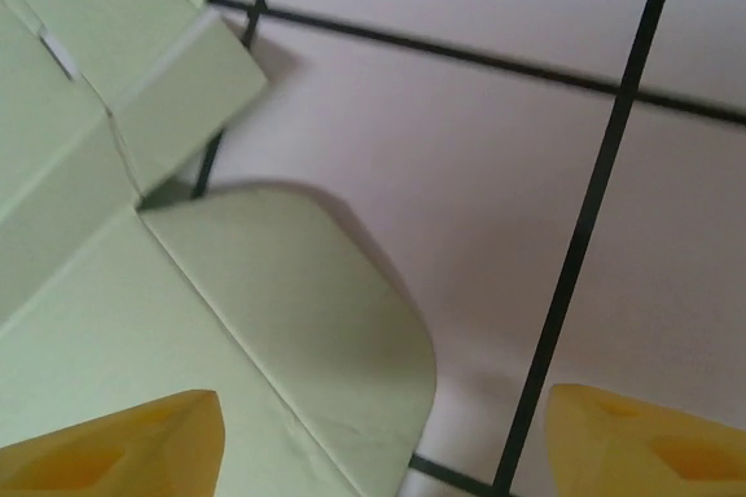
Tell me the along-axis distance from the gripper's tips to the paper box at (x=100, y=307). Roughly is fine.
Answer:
5 cm
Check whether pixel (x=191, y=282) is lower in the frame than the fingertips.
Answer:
no
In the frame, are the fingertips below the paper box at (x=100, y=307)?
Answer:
yes
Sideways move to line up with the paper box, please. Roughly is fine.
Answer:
left 8 cm
